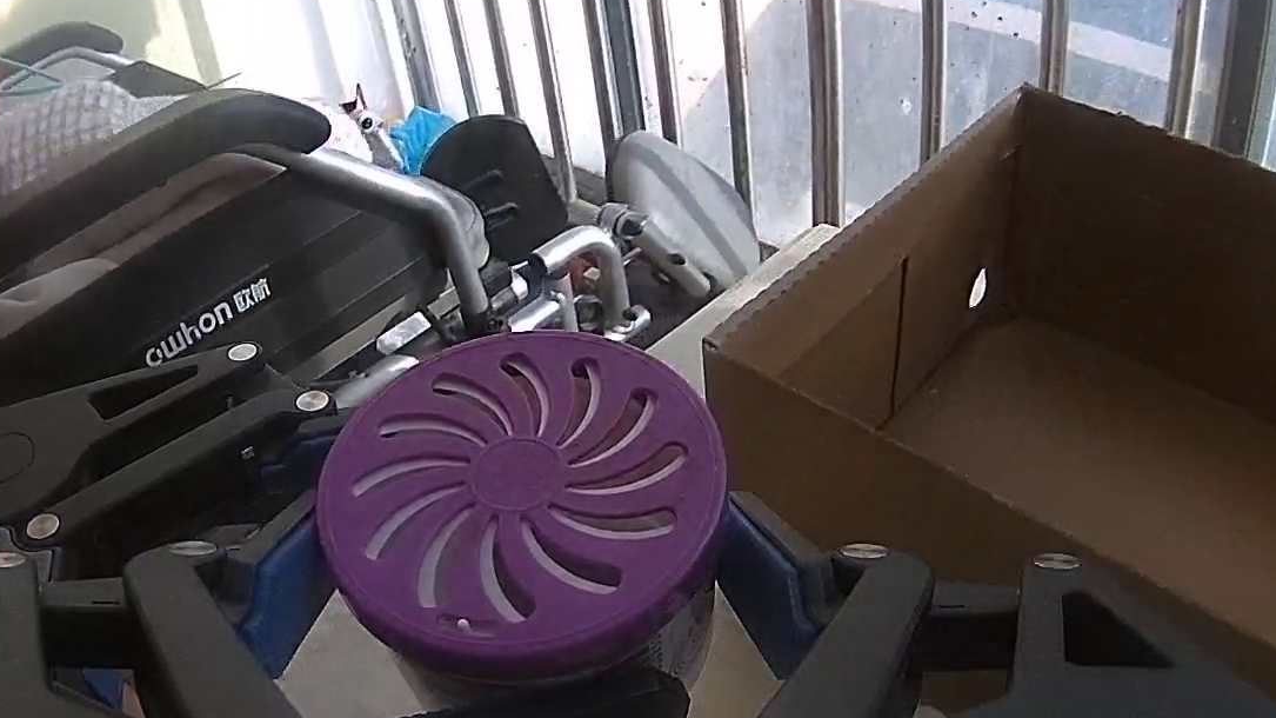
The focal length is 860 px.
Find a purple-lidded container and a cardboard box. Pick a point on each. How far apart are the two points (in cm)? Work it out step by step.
Purple-lidded container: pixel (520, 511), depth ≈ 11.4 cm
Cardboard box: pixel (1108, 340), depth ≈ 36.5 cm
Difference across the image ≈ 28.4 cm
Depth difference = 36.5 - 11.4 = 25.1 cm
Distance = √(difference across the image² + depth difference²) = √(28.4² + 25.1²) = 37.9 cm
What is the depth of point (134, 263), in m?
0.485
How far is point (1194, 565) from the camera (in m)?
0.278
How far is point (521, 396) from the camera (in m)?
0.130
